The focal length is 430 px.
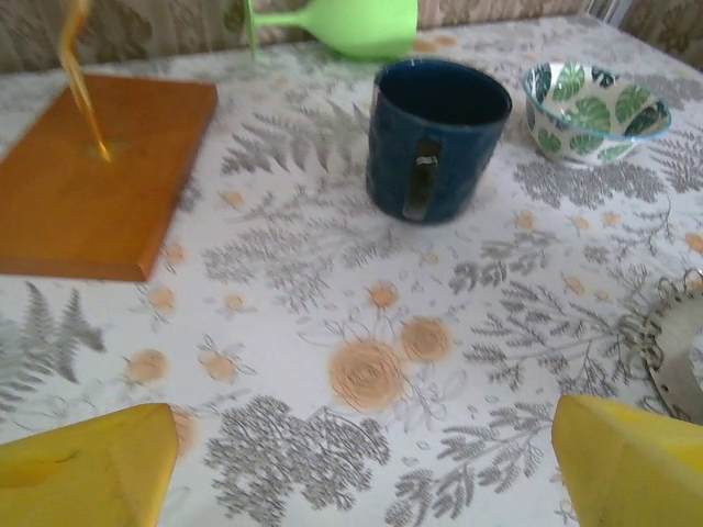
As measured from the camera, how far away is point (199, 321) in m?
0.244

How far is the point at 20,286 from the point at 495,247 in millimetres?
303

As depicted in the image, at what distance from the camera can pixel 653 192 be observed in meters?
0.370

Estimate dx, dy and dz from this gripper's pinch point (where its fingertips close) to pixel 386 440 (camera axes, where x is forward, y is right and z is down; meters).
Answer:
(0.118, 0.013, 0.053)

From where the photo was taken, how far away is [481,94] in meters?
0.295

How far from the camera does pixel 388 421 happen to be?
0.218 meters

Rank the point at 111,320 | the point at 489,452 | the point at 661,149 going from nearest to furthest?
the point at 489,452 → the point at 111,320 → the point at 661,149

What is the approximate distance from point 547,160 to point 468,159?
0.160 meters

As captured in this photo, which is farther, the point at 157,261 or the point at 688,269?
the point at 688,269

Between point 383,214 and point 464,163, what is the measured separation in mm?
74

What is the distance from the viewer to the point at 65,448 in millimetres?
72

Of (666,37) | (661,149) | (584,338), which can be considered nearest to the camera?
(584,338)

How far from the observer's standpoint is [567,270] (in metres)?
0.299

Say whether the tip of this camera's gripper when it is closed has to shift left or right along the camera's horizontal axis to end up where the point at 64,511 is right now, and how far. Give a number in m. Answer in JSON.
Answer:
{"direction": "left", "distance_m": 0.044}

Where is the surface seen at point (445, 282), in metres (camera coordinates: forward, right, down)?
(0.281, 0.059, 0.012)

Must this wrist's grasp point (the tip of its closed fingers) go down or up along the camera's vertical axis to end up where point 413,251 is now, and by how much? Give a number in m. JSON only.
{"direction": "up", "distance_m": 0.043}

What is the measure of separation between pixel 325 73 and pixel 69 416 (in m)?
0.383

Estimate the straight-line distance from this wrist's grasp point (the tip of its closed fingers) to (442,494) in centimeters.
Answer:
13.3

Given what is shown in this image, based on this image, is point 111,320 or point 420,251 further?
point 420,251

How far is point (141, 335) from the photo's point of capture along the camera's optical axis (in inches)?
9.26

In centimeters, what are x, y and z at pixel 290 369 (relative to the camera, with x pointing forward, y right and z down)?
(23.1, -3.5, 5.7)

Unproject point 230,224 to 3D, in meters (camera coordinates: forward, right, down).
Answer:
(0.295, -0.086, -0.027)

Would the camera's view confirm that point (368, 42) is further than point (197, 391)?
Yes

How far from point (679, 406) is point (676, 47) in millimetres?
624

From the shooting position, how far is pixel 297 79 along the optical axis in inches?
17.09

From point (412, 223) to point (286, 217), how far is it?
0.300ft

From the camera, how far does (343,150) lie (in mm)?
363
